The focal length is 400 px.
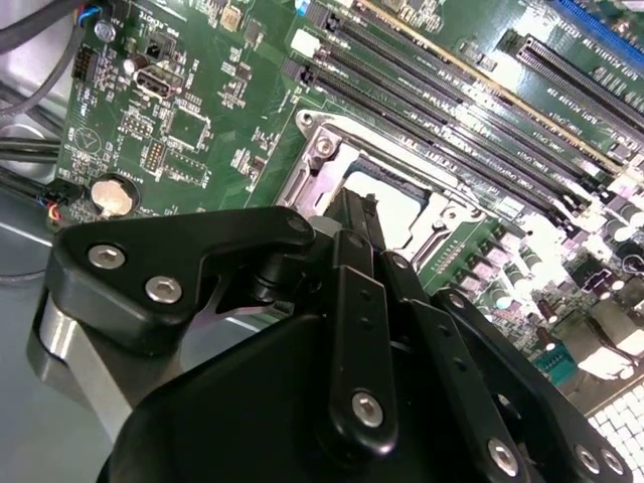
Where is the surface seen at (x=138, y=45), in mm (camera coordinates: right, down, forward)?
(-75, -79, 162)

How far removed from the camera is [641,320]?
0.203 meters

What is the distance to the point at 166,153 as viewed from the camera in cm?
18.6

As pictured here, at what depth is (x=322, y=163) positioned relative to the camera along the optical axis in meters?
0.182

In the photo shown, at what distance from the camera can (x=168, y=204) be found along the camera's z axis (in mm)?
201

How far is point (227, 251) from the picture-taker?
0.093m

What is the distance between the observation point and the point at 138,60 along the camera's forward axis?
157mm

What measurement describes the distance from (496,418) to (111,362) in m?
0.071

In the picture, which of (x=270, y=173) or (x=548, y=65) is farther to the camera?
(x=270, y=173)

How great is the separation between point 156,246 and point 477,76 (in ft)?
0.469

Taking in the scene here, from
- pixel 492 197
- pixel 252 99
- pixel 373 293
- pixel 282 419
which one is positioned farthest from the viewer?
pixel 492 197

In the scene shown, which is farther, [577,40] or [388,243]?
[388,243]

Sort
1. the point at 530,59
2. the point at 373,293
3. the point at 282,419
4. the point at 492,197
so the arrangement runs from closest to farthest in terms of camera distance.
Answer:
the point at 282,419 < the point at 373,293 < the point at 530,59 < the point at 492,197

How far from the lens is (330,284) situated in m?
0.098

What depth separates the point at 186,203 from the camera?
0.655 feet

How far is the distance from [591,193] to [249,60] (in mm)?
159

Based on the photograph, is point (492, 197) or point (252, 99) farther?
point (492, 197)

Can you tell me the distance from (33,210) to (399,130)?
19.8cm

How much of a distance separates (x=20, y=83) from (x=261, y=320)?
0.168m

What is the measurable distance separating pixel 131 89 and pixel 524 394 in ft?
0.601

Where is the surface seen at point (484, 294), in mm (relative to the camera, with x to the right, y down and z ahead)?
(92, 31, 223)

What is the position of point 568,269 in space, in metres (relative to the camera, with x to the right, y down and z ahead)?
(0.132, 0.016, 0.211)

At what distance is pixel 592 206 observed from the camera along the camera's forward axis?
17.9 cm
